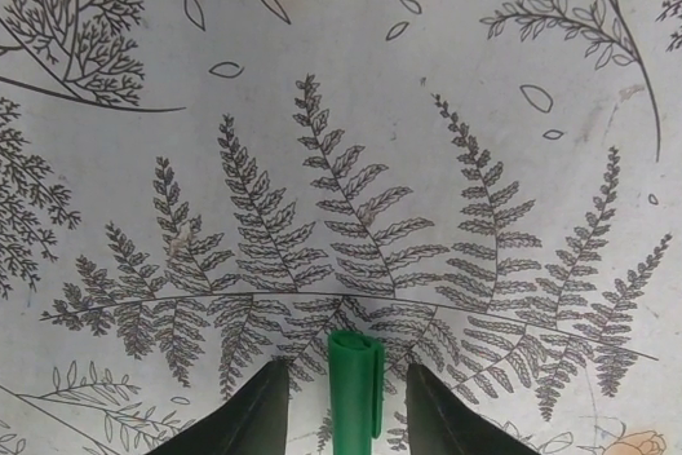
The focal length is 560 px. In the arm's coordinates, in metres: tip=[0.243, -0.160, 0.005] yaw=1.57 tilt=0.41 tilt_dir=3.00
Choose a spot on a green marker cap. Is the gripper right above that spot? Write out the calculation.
Green marker cap: at (357, 352)
Spot straight below the gripper: (349, 375)
Offset right in the picture ≈ 0.001 m
Offset up in the picture ≈ 0.012 m
Picture right, in the arm's axes = (cos(yaw), sin(yaw)) = (cos(1.57), sin(1.57)) = (0.001, 1.000)
Picture up, in the arm's axes = (-sin(yaw), cos(yaw)) = (-1.000, 0.001)
Move = offset right × picture right + offset up × picture up = 0.001 × (0.001, 1.000) + 0.012 × (-1.000, 0.001) = (-0.012, 0.001) m
Goal = tip + move = (0.243, -0.160) + (-0.012, 0.001) = (0.231, -0.159) m
Length of the move = √((-0.012)² + 0.001²) = 0.012 m
Lined up (within 0.02 m)? 0.012 < 0.02, so yes
